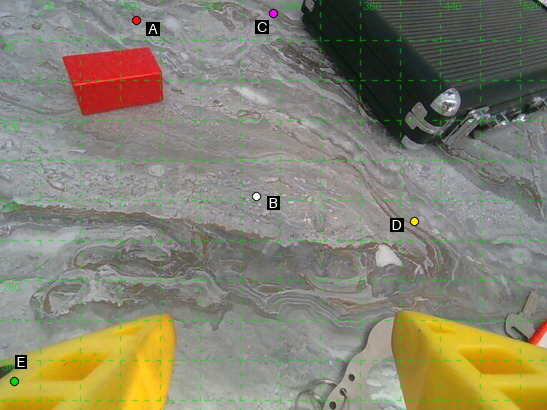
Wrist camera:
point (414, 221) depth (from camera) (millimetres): 275
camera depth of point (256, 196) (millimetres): 248
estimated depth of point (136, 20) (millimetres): 311
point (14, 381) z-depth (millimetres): 60
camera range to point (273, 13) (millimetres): 373
